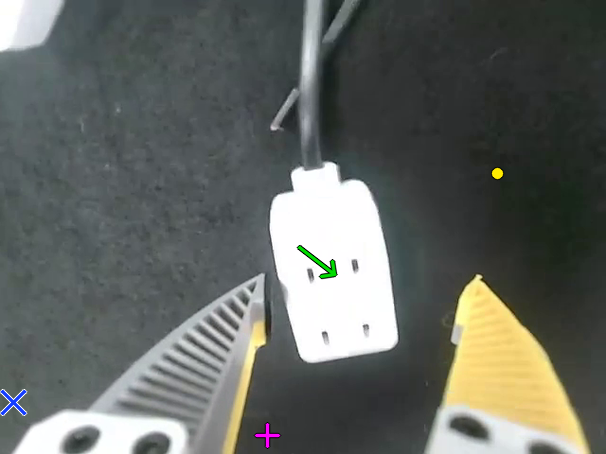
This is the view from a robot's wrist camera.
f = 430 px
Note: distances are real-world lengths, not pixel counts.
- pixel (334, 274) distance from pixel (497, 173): 59 millimeters
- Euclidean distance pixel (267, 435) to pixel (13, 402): 98 millimeters
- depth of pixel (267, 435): 170 millimeters
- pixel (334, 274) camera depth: 108 millimeters
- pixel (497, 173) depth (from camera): 126 millimeters
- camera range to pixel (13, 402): 164 millimeters
